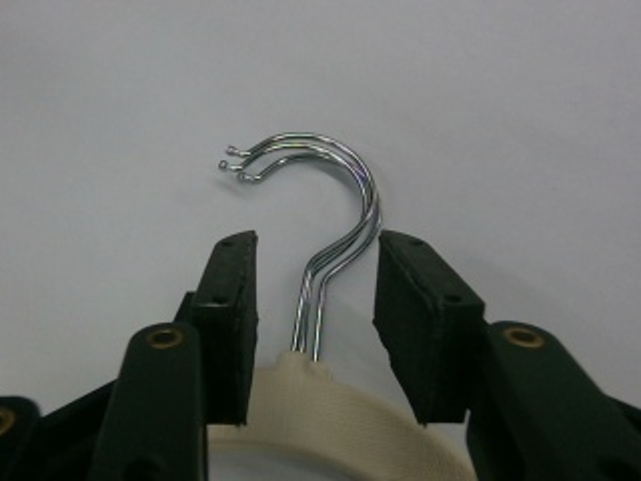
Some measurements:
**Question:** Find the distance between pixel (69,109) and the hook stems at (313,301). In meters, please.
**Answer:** 0.131 m

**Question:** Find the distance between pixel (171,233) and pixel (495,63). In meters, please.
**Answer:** 0.148 m

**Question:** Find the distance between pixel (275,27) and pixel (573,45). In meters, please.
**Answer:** 0.127 m

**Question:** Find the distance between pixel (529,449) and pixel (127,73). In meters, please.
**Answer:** 0.194 m

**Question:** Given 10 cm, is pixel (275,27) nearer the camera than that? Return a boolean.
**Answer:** False

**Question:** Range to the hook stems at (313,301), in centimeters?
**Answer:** 13.8 cm

